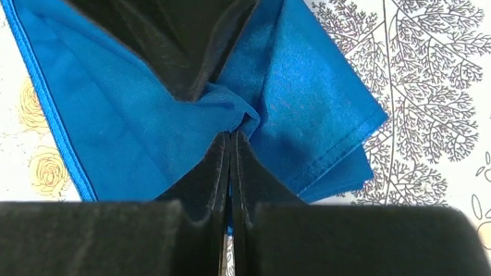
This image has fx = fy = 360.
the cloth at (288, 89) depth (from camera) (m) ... 0.153
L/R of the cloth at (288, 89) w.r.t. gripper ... right
